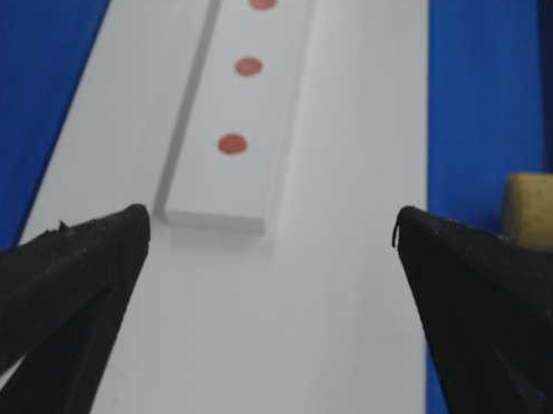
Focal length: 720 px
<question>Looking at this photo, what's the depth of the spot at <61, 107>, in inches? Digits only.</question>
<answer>18</answer>
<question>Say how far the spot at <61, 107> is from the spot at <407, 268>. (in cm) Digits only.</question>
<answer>35</answer>
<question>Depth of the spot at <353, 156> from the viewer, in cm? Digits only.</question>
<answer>42</answer>
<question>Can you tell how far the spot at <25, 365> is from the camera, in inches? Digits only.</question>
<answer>5</answer>
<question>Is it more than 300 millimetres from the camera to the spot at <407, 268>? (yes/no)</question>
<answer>No.</answer>
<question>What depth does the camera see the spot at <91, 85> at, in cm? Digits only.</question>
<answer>46</answer>
